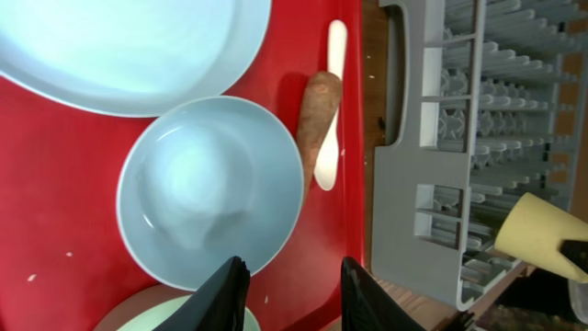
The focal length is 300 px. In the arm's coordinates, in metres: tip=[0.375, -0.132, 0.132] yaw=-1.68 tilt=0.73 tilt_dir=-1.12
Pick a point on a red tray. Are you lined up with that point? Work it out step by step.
Red tray: pixel (66, 145)
Where the gripper would land if it went straight down: (171, 198)
Offset right in the picture ≈ -0.056 m
Offset up in the picture ≈ 0.037 m
Picture right, in the arm's axes = (cos(yaw), sin(yaw)) = (cos(-1.68), sin(-1.68)) = (-0.109, -0.994)
Picture up, in the arm's axes = (-sin(yaw), cos(yaw)) = (0.994, -0.109)
Move = offset right × picture right + offset up × picture up = -0.056 × (-0.109, -0.994) + 0.037 × (0.994, -0.109) = (0.043, 0.052) m
Goal = tip + move = (0.375, -0.132) + (0.043, 0.052) = (0.418, -0.080) m
Length of the move = √(0.043² + 0.052²) = 0.067 m
Lined up (within 0.02 m)? 0.067 ≥ 0.02, so no
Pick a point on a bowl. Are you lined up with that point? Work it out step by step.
Bowl: pixel (209, 193)
Where the gripper would land if it went straight down: (171, 198)
Offset right in the picture ≈ 0.027 m
Offset up in the picture ≈ 0.001 m
Picture right, in the arm's axes = (cos(yaw), sin(yaw)) = (cos(-1.68), sin(-1.68)) = (-0.109, -0.994)
Picture up, in the arm's axes = (-sin(yaw), cos(yaw)) = (0.994, -0.109)
Move = offset right × picture right + offset up × picture up = 0.027 × (-0.109, -0.994) + 0.001 × (0.994, -0.109) = (-0.002, -0.027) m
Goal = tip + move = (0.375, -0.132) + (-0.002, -0.027) = (0.373, -0.159) m
Length of the move = √((-0.002)² + (-0.027)²) = 0.027 m
Lined up (within 0.02 m)? 0.027 ≥ 0.02, so no
